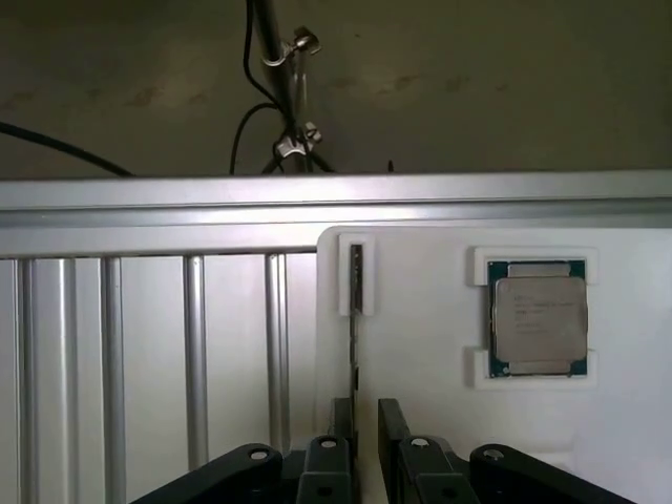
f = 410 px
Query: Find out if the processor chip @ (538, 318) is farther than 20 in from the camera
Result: no
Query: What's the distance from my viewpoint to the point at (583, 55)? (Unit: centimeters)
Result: 111.0 cm
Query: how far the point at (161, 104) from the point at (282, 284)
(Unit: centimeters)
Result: 103.8 cm
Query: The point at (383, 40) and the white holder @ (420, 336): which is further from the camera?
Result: the point at (383, 40)
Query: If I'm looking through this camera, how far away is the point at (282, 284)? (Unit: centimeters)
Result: 20.1 cm
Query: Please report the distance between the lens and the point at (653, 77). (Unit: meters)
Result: 1.114 m
